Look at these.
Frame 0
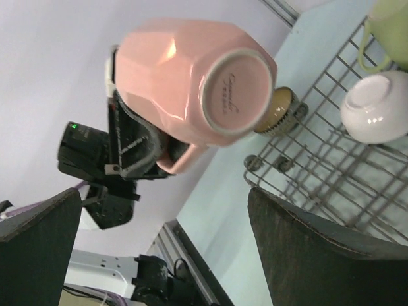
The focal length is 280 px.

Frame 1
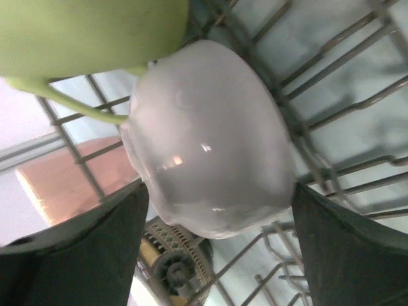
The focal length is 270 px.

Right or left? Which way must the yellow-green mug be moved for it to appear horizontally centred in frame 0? Left
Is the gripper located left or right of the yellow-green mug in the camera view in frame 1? Right
